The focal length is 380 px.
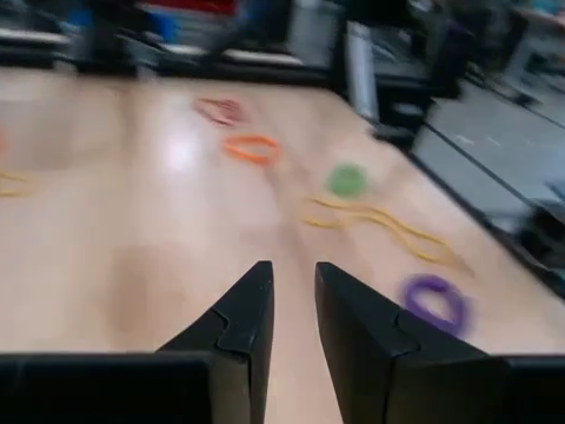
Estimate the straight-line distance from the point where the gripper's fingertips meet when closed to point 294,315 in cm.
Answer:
14.6

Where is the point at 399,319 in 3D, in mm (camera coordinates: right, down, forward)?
(21, 20, 71)

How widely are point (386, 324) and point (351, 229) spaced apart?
0.898ft

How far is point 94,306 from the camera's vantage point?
22.1 centimetres

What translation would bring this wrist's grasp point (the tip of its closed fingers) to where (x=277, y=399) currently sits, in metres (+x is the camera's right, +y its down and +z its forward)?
(-0.007, 0.078, 0.089)

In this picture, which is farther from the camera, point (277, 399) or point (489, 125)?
point (489, 125)

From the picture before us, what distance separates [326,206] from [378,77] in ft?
1.42

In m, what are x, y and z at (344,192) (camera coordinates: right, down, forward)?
(0.061, -0.019, 0.385)

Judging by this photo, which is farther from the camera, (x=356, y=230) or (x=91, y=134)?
(x=91, y=134)

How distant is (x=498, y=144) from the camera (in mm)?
2981

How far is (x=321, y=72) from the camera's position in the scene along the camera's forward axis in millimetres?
656

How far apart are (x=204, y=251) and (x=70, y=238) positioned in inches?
3.76

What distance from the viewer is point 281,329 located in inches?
9.29

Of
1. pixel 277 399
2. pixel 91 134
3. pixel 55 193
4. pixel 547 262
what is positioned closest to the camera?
pixel 277 399

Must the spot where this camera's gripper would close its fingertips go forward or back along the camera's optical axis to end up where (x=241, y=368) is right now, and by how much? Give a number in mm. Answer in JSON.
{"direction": "back", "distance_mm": 55}

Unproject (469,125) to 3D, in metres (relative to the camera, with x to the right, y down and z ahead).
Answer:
(1.539, -0.715, 3.237)

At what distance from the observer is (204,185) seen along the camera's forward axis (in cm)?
34.9

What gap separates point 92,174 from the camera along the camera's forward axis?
328 mm

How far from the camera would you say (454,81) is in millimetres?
738

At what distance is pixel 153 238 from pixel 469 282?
24.8 cm

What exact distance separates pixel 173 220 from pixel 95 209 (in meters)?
0.06

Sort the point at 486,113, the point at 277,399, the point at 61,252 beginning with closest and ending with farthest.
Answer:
the point at 277,399, the point at 61,252, the point at 486,113

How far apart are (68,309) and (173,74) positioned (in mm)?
438

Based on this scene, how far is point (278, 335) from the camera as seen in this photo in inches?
9.14

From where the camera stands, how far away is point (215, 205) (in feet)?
1.08

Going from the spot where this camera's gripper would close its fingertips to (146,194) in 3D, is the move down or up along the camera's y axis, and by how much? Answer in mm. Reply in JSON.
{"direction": "up", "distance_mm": 35}

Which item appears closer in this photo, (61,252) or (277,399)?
(277,399)
